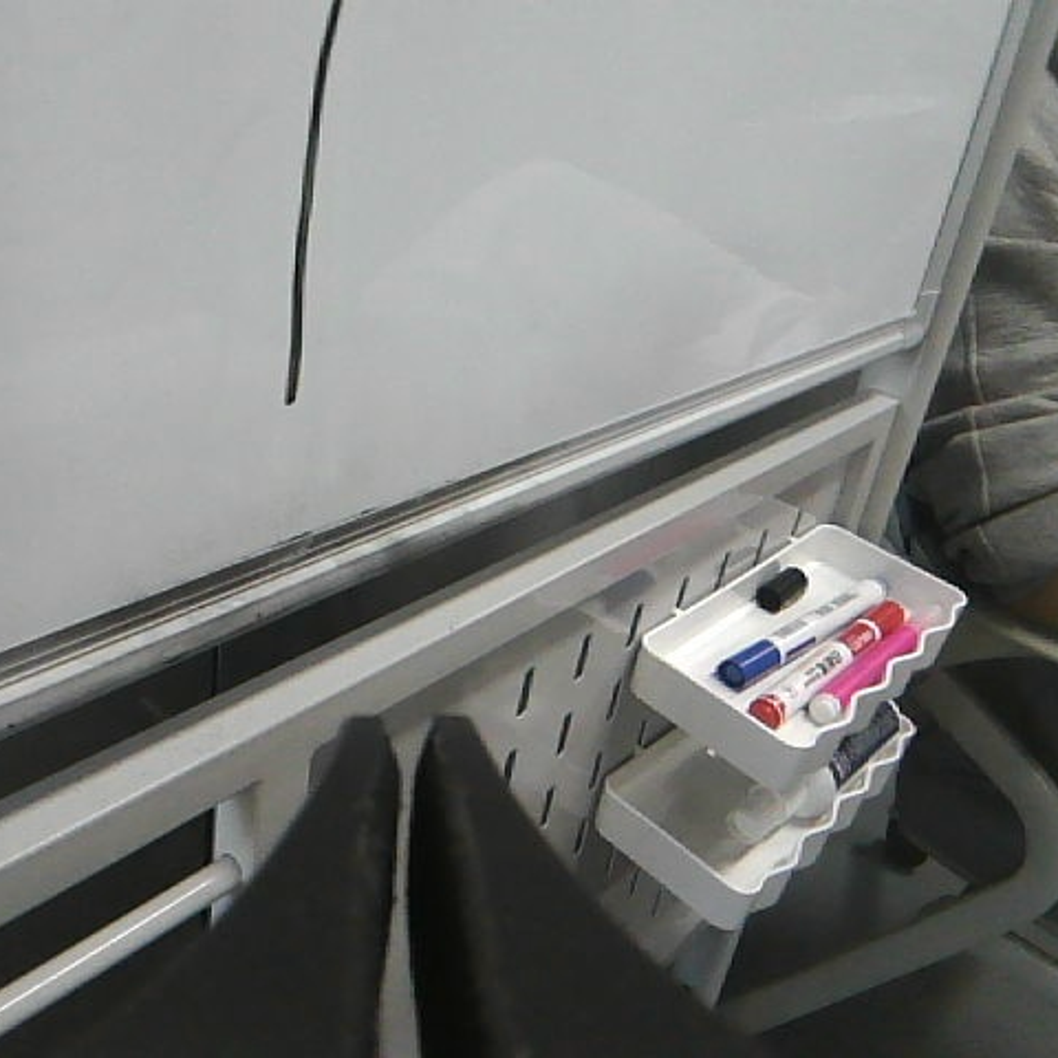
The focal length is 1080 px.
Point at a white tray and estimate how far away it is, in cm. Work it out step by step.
Location: (682, 651)
Edge pixels: (737, 580), (870, 718)
Apparent size = sqrt((870 - 737)^2 + (718 - 580)^2) = 192 px
Physical size: about 9.4 cm
Distance from the camera = focal length * physical size / apparent size = 1080 * 9.4 / 192 = 52.9 cm
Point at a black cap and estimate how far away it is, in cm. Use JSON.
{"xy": [785, 589], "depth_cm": 57.5}
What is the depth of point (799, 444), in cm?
53.1
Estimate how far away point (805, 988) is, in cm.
94.0
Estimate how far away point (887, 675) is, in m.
0.517
